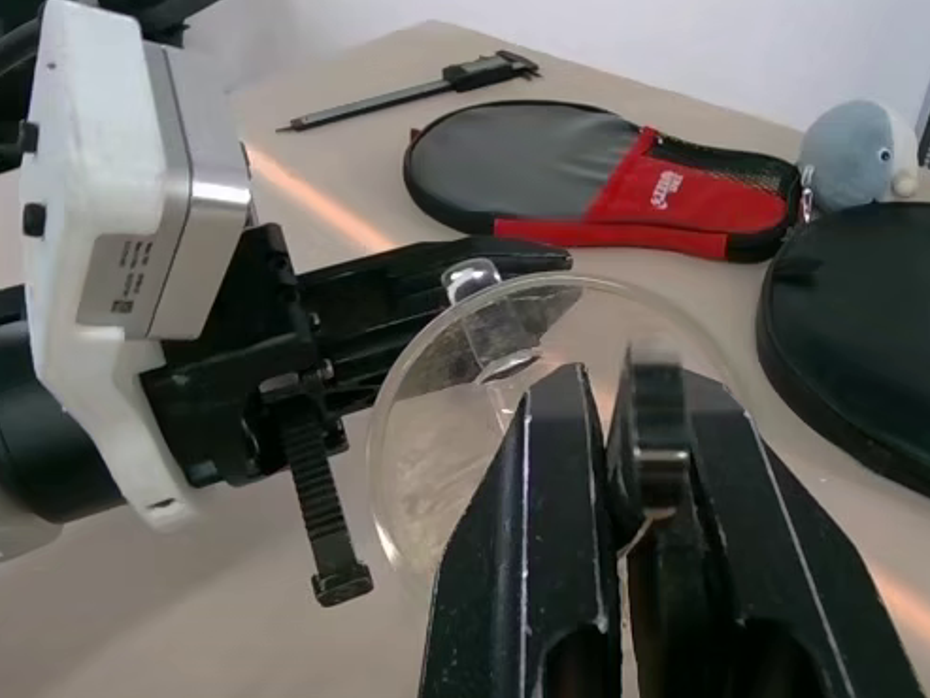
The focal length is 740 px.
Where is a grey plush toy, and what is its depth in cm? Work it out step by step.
Location: (859, 148)
Opposite edges: (848, 103), (867, 203)
Span in pixels = √((867 − 848)² + (203 − 103)²) = 102 px
True span ≈ 6.6 cm
Distance = focal length × true span / span in pixels = 740 × 6.6 / 102 = 47.9 cm
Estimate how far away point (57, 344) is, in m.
0.134
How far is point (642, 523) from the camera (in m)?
0.066
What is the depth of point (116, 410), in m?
0.147
